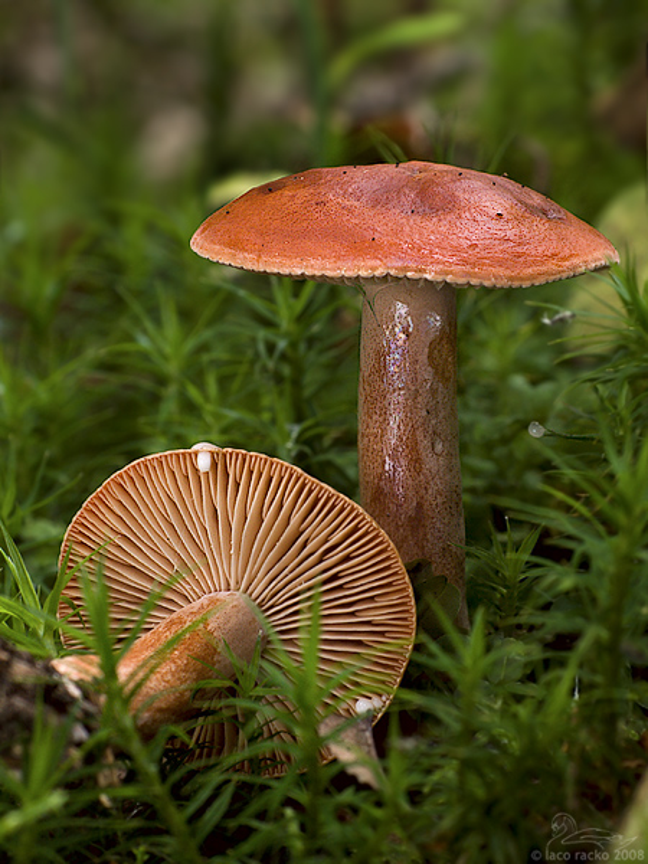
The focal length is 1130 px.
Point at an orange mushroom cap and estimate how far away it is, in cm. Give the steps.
Location: (402, 228)
Edge pixels: (203, 222), (609, 242)
Size in the image = √((609 - 203)² + (242 - 222)²) = 406 px
Physical size ≈ 6.7 cm
Distance from the camera = focal length × physical size / size in the image = 1130 × 6.7 / 406 = 18.6 cm
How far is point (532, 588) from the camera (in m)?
0.20
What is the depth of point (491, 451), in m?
0.27
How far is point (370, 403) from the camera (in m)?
0.21
